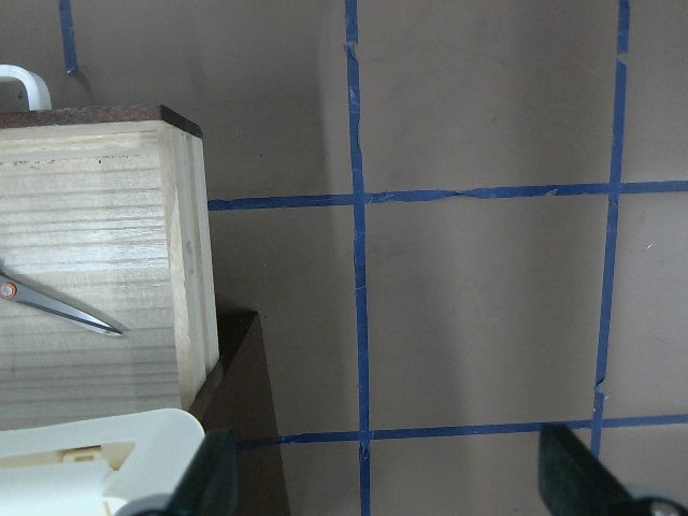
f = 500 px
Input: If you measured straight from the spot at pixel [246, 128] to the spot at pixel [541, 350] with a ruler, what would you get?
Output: 353 mm
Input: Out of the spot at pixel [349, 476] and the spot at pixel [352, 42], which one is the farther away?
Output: The spot at pixel [349, 476]
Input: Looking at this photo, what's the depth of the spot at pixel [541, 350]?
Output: 494 mm
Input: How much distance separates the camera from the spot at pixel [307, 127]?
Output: 446 mm
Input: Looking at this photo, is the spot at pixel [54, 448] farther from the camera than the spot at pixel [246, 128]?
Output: No
